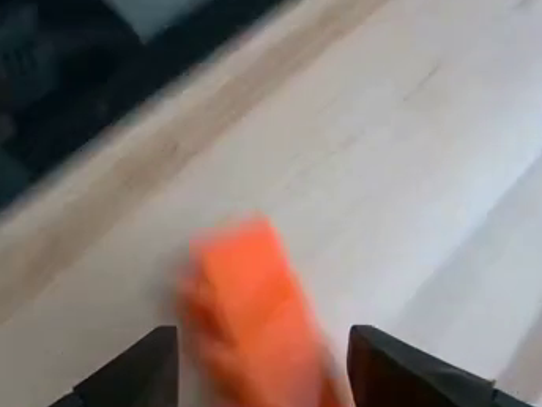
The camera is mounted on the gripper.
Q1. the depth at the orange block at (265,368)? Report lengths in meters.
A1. 0.101

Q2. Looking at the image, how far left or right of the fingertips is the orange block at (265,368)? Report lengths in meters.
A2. 0.002 to the left

